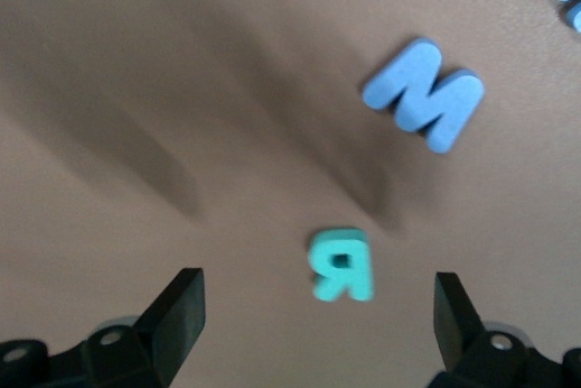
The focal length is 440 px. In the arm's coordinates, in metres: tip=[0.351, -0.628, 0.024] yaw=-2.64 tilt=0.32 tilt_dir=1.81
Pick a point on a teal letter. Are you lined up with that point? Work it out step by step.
Teal letter: at (344, 265)
Where the gripper would land: (327, 257)
Offset right in the image ≈ 0.008 m
Offset up in the image ≈ -0.004 m
Image right, in the arm's axes = (cos(yaw), sin(yaw)) = (cos(-2.64), sin(-2.64)) = (-0.877, -0.481)
Image up, in the arm's axes = (-sin(yaw), cos(yaw)) = (0.481, -0.877)
Move = offset right · image right + offset up · image up = 0.008 · (-0.877, -0.481) + (-0.004) · (0.481, -0.877) = (-0.009, 0.000) m
Target = tip + move = (0.351, -0.628) + (-0.009, 0.000) = (0.342, -0.628) m
Distance to move = √((-0.009)² + 0.000²) = 0.009 m
Lined up (within 0.02 m)? 0.009 < 0.02, so yes
